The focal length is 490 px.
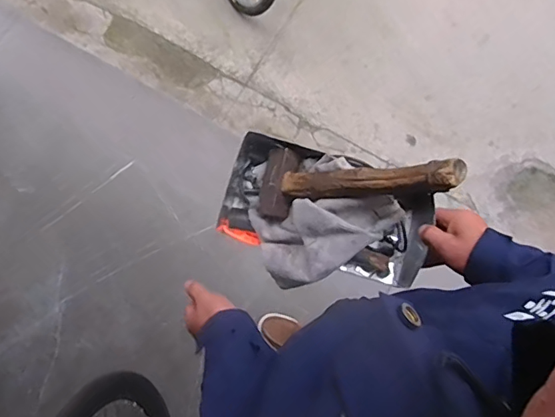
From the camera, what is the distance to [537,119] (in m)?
1.95

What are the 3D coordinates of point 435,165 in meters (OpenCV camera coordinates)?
(0.168, -0.046, 0.514)

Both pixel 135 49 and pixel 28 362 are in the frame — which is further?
pixel 135 49

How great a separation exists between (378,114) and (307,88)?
0.31 metres

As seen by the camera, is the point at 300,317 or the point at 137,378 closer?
the point at 137,378

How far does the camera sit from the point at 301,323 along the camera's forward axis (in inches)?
59.16

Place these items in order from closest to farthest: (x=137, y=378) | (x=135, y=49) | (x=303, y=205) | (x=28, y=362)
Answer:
(x=303, y=205), (x=137, y=378), (x=28, y=362), (x=135, y=49)

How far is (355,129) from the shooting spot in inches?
78.26

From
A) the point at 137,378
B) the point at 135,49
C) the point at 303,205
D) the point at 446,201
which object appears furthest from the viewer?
the point at 135,49

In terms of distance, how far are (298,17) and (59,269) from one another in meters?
1.38

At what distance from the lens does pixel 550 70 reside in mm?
2007

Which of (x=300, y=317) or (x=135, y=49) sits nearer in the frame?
(x=300, y=317)

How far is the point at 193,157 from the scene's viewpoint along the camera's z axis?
5.492ft

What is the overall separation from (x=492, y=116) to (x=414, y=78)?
354 mm

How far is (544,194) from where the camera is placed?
182.9 centimetres

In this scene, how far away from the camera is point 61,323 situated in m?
1.54

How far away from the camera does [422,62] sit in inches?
80.79

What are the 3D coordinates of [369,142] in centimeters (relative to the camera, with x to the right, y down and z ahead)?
(36.8, -26.4, 194.7)

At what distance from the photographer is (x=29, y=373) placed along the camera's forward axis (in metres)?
1.49

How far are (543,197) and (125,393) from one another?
5.209 feet

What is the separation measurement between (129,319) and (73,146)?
0.61 metres

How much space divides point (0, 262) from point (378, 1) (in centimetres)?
178.6

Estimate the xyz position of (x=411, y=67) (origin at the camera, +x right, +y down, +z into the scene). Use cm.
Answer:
(56.5, -59.3, 204.8)
